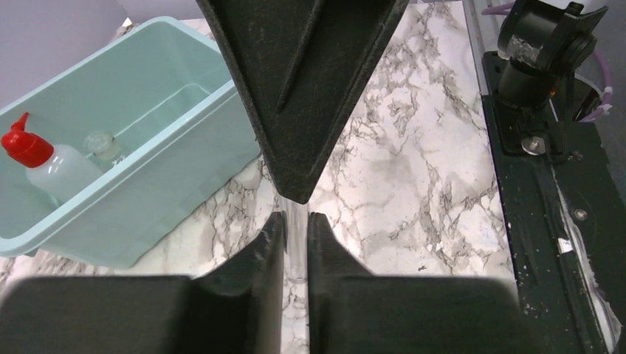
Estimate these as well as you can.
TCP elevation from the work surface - 22 cm
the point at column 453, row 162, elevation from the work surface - 0 cm
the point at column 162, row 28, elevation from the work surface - 14 cm
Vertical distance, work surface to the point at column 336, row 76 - 29 cm
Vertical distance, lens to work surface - 36 cm
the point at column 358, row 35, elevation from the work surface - 29 cm
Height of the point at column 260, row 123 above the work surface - 28 cm
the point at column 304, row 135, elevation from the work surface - 27 cm
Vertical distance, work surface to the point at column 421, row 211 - 0 cm
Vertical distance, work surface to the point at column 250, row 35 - 30 cm
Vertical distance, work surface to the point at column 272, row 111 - 28 cm
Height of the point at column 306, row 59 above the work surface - 29 cm
